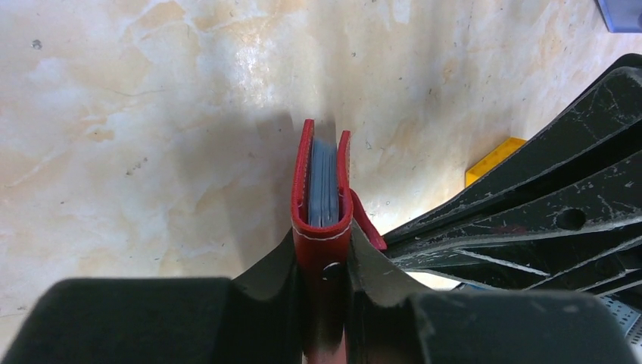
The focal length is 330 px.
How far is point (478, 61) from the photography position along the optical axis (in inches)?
8.45

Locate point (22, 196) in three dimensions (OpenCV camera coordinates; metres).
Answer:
(-0.097, 0.005, 0.103)

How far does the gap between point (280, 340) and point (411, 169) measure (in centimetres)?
16.0

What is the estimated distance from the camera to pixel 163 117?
11.9cm

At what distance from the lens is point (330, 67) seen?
0.497 ft

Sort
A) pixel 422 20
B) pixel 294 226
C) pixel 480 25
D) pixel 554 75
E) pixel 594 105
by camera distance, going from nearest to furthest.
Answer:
pixel 294 226
pixel 594 105
pixel 422 20
pixel 480 25
pixel 554 75

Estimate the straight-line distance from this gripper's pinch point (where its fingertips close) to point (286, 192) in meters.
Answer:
0.027

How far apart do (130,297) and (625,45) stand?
0.503 meters

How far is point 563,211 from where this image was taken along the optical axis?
0.120m

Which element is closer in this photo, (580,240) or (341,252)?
(341,252)

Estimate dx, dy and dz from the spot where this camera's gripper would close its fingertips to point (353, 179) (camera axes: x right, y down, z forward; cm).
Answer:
(1.5, -2.1, 3.6)

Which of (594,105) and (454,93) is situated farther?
(454,93)

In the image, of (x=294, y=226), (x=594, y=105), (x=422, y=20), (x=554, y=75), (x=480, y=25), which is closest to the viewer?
(x=294, y=226)

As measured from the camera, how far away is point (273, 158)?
15.1 centimetres

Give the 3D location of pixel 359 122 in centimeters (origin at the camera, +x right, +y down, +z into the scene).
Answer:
(1.7, -3.1, 17.3)

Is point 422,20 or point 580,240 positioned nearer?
point 580,240

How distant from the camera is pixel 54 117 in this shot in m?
0.101

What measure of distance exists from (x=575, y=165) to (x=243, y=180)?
13.5 cm

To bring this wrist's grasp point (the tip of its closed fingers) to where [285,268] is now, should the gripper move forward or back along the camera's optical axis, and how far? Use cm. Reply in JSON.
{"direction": "back", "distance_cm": 5.9}

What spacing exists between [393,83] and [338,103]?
1.49 inches

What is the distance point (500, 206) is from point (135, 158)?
0.474ft

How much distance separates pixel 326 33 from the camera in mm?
144

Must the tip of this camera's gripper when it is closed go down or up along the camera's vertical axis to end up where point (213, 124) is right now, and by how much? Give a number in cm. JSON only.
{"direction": "up", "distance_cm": 4.2}

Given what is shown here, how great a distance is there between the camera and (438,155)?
225 mm

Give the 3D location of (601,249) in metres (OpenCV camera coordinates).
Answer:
(0.109, 0.027, 0.128)

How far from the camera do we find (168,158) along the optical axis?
4.89 inches

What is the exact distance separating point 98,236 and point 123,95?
0.052 m
